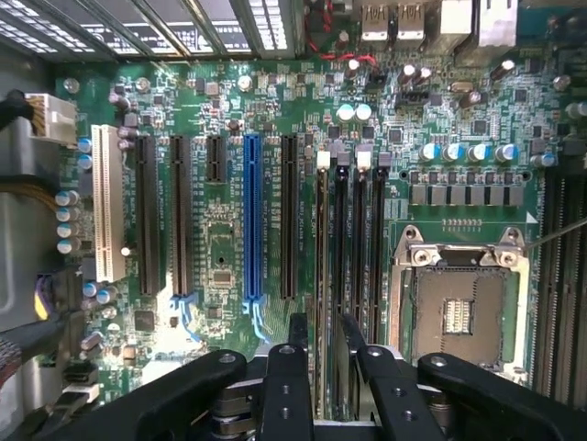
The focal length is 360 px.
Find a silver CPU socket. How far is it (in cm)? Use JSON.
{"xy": [459, 303], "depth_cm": 20.2}
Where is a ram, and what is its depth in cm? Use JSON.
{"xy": [324, 266], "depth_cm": 20.3}
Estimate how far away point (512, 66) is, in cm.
18.0
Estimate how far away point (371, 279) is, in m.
0.202
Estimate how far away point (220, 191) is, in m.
0.205
